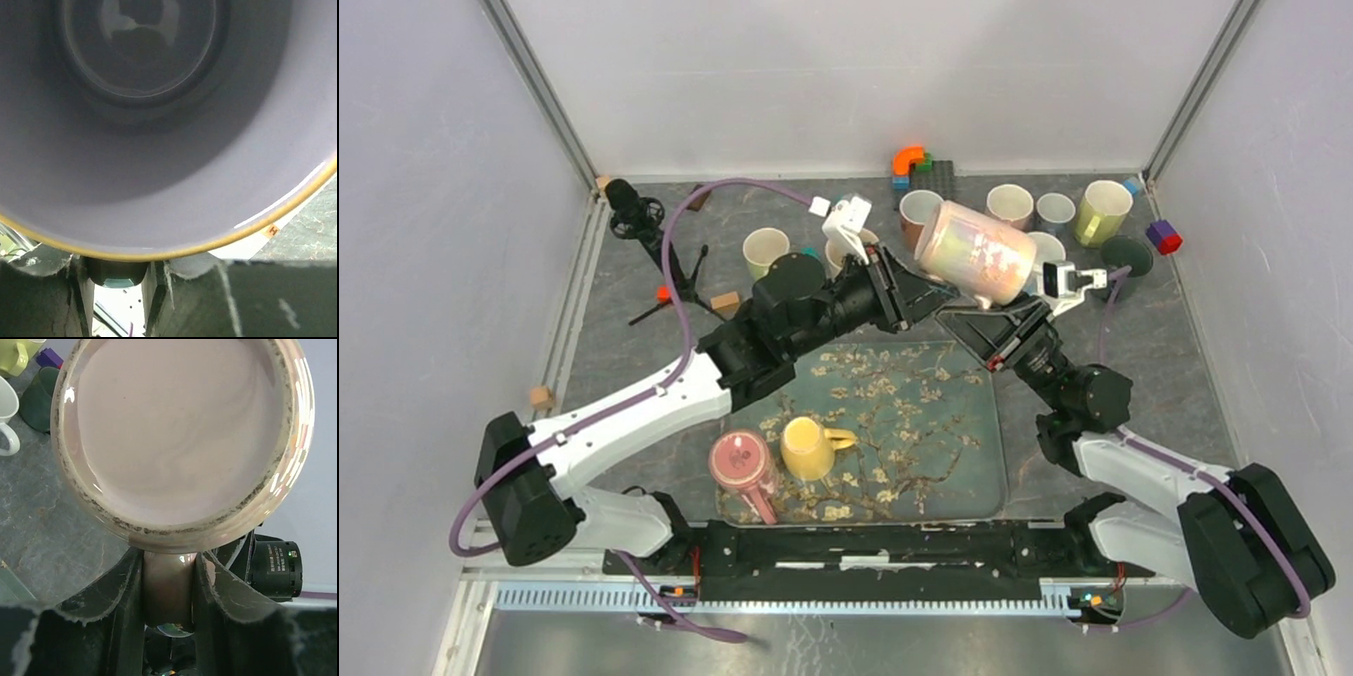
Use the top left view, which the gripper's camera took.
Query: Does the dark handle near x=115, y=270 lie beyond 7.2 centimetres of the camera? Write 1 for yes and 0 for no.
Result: 1
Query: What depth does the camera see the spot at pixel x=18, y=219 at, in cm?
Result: About 5.9 centimetres
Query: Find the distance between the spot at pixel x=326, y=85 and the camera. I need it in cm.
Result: About 8.9 centimetres
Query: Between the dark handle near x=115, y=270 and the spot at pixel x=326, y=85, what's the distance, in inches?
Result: About 3.1 inches
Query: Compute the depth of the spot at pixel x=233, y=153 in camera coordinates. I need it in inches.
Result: About 3.9 inches
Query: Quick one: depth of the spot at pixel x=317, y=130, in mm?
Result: About 86 millimetres
